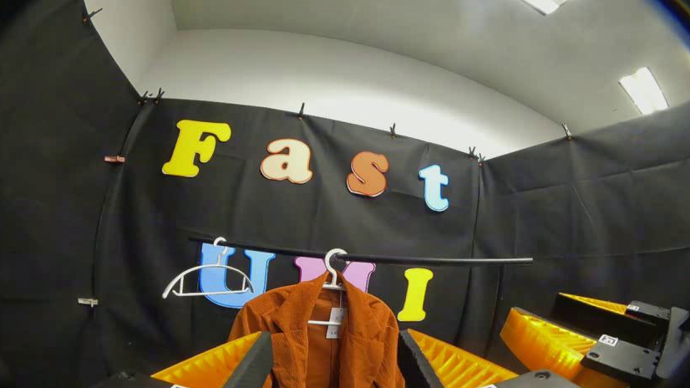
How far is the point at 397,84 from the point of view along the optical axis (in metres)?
2.177

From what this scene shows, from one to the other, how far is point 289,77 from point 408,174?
54.42 inches

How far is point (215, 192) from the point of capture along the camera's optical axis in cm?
109.3

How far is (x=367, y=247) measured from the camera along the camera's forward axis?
1.196 metres

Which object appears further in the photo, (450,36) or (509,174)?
(450,36)

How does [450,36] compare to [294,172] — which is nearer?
[294,172]

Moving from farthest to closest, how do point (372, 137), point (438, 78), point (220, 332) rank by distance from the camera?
point (438, 78) > point (372, 137) > point (220, 332)

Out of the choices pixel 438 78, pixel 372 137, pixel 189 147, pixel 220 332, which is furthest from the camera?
pixel 438 78

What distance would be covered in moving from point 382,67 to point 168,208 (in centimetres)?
217.3

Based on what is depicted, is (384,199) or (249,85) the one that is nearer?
(384,199)

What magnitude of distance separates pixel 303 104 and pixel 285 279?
3.453ft

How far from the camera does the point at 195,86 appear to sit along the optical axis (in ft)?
5.761

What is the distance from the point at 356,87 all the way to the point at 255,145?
1.252 m

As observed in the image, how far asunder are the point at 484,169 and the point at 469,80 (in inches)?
57.84

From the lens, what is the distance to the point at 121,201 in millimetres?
922

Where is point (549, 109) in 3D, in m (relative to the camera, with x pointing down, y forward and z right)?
(-1.199, 2.364, 2.455)

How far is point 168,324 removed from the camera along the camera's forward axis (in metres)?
0.829

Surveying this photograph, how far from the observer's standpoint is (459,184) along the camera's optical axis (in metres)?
1.450

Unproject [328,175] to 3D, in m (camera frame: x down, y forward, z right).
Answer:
(-0.103, 1.271, -0.077)

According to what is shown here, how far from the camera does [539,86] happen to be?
2.078 metres

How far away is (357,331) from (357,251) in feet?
2.131

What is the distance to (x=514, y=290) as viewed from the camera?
0.957 metres

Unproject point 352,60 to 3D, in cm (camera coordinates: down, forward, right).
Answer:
(-139.7, 218.2, 8.3)
